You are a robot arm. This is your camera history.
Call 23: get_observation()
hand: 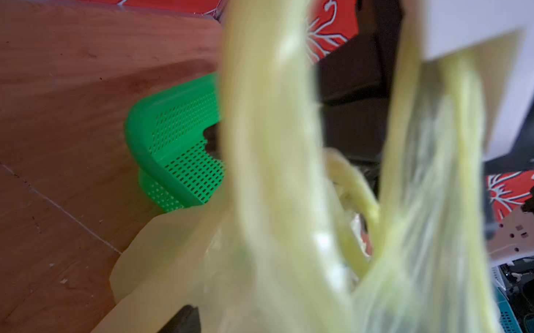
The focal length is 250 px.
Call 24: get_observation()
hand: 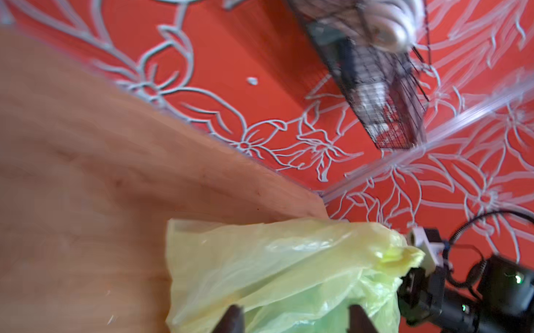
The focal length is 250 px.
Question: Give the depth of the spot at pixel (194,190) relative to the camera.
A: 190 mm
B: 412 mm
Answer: B

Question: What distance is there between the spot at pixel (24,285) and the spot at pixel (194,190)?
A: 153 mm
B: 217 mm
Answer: B

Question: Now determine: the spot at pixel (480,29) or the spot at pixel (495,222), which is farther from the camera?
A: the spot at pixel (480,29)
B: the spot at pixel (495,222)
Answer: B

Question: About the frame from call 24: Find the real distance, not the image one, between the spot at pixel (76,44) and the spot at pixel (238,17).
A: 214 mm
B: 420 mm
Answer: A

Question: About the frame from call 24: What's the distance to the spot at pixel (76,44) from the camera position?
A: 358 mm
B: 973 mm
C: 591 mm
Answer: A

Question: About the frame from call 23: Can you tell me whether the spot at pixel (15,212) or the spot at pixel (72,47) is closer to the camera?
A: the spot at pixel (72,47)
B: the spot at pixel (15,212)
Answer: B

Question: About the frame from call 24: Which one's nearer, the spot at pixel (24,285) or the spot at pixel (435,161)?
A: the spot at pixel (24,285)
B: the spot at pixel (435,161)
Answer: A

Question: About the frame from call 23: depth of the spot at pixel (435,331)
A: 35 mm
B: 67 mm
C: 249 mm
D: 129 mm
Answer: B

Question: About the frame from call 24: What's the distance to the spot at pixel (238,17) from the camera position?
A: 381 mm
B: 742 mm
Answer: A

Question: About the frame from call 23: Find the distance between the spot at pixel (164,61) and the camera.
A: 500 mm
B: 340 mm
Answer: A

